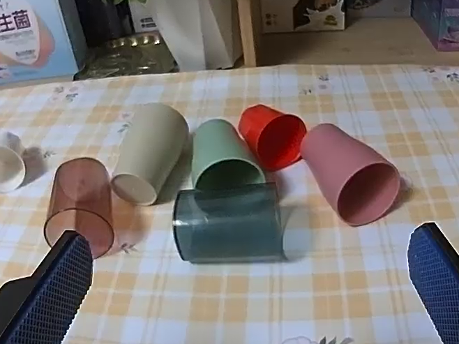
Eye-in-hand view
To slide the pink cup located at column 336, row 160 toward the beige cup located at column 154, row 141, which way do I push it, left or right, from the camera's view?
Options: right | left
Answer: left
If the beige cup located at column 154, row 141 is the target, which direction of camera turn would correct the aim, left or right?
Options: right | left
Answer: left
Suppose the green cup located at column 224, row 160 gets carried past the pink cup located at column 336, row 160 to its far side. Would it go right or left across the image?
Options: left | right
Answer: right
